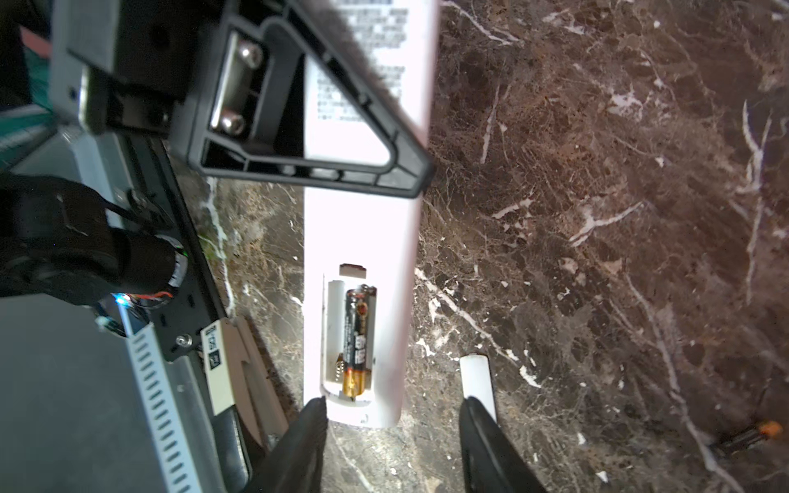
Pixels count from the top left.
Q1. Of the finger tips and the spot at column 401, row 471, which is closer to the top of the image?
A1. The finger tips are nearer the top of the image than the spot at column 401, row 471.

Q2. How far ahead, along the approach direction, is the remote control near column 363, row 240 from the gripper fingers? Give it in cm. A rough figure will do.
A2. That'd be 4 centimeters.

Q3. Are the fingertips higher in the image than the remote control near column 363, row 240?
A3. No.

